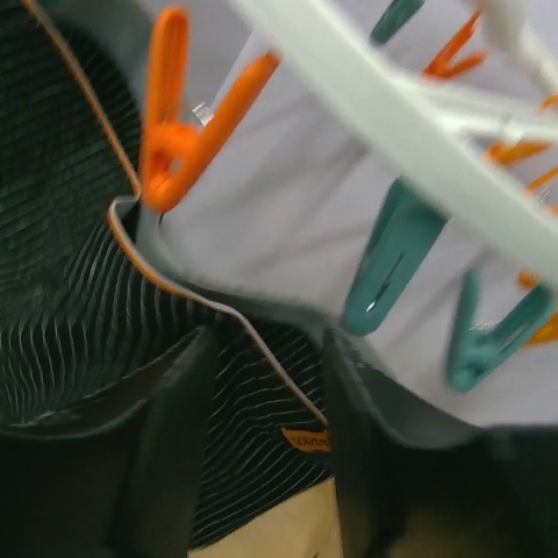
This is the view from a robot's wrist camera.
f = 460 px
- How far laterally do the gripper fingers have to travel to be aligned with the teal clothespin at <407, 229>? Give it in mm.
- 44 millimeters right
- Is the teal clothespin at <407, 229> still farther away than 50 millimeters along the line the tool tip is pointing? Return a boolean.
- False
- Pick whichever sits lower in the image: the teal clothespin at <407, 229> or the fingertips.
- The fingertips
